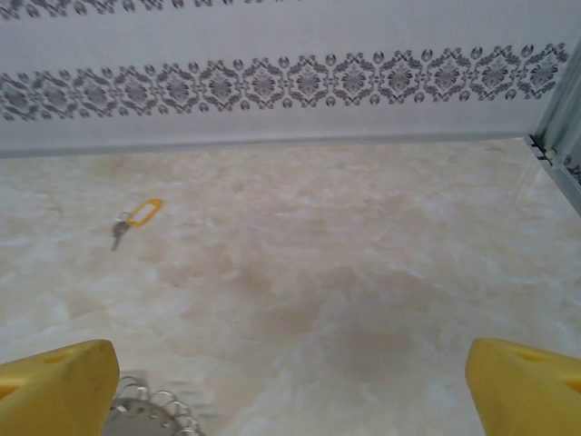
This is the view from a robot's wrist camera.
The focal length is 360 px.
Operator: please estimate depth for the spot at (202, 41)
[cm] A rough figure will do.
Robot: 44 cm.
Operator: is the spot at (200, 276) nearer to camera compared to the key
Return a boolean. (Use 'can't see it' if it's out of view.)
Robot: True
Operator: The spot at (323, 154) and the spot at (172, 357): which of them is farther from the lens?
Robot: The spot at (323, 154).
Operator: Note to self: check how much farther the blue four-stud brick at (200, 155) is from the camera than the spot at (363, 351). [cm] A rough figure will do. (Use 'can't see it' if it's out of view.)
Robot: can't see it
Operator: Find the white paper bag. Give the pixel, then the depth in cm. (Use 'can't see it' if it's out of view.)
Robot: can't see it
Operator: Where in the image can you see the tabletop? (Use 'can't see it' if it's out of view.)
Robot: (381, 272)
